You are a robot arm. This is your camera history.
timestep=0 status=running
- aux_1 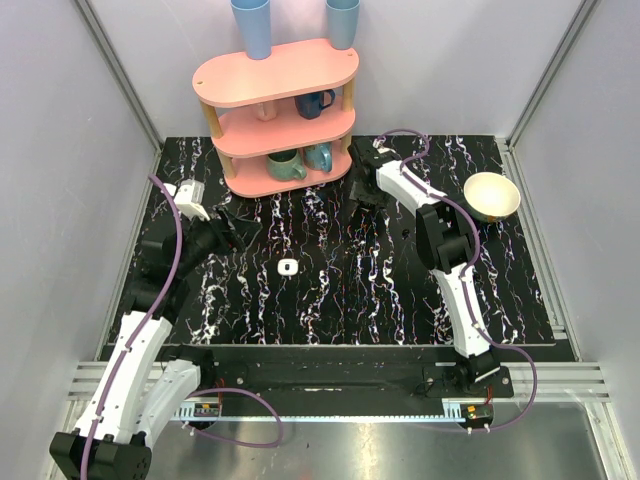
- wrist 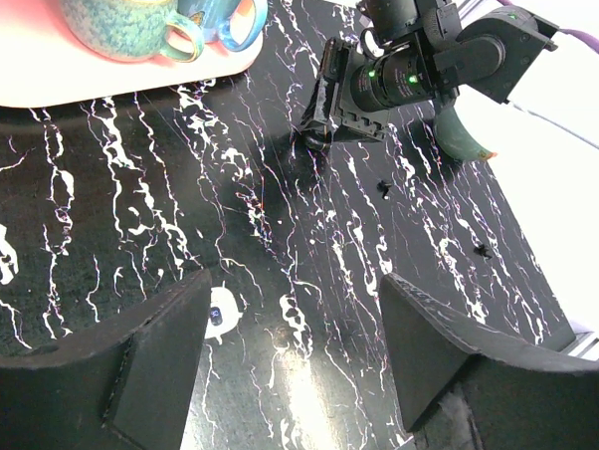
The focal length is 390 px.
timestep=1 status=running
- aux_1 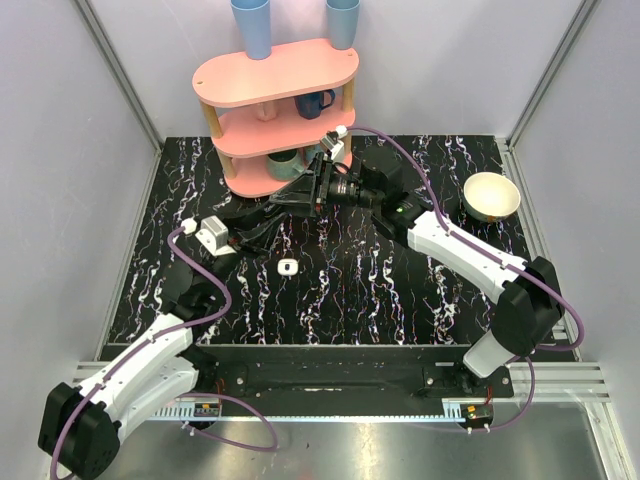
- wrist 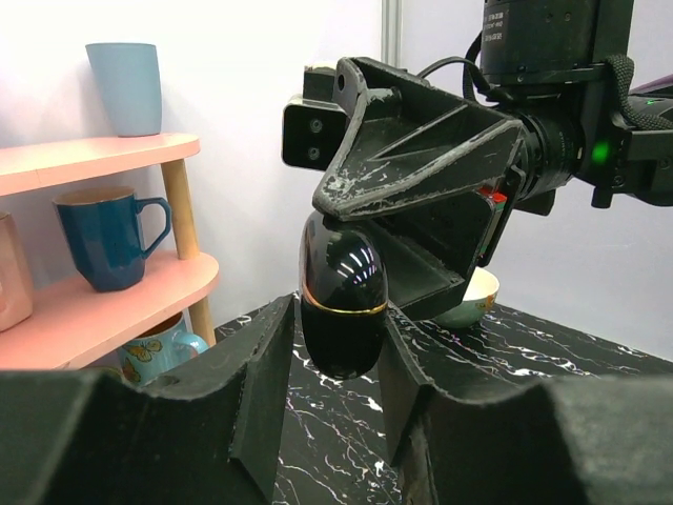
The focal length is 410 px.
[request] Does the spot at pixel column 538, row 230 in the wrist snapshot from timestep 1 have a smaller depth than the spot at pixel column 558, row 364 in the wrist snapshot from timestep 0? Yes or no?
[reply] No
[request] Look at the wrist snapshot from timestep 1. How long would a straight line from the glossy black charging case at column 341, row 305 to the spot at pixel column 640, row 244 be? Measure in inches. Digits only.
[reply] 30.2
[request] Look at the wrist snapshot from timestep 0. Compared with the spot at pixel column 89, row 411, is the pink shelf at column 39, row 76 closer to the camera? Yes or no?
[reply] No
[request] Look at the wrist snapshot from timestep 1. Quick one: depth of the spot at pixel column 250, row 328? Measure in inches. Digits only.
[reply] 4.3
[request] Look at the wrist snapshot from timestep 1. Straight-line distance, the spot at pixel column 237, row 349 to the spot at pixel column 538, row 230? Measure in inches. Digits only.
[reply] 32.0
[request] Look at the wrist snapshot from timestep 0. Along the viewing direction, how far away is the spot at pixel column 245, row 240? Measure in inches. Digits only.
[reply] 17.3
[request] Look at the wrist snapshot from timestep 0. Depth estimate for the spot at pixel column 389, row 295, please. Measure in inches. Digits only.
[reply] 5.3
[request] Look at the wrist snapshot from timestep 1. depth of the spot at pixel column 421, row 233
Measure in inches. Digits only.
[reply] 7.4
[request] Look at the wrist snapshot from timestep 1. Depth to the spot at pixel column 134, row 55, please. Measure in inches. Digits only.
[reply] 18.6
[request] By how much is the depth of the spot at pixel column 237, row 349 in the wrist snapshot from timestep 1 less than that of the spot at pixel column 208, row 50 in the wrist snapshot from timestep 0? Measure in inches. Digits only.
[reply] 15.2
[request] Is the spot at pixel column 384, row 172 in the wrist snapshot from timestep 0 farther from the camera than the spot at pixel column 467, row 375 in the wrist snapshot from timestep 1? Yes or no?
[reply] Yes
